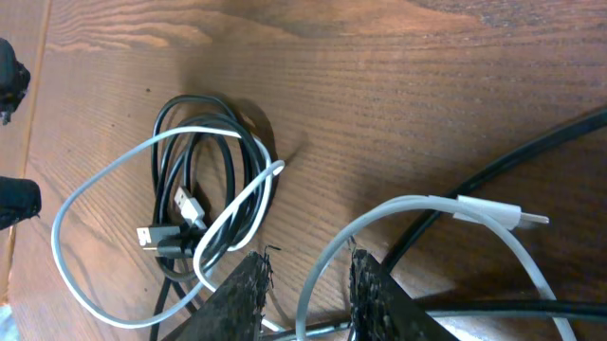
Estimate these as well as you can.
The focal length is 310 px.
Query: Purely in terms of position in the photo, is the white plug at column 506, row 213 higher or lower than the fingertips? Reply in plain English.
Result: In the photo, the white plug at column 506, row 213 appears higher than the fingertips.
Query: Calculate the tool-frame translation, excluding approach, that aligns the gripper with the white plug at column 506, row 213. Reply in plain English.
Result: 61 mm right and 22 mm up, roughly.
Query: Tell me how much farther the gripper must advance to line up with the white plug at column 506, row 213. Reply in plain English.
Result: Approximately 5 mm.
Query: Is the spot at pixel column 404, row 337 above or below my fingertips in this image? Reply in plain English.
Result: The spot at pixel column 404, row 337 appears below the fingertips in the image.
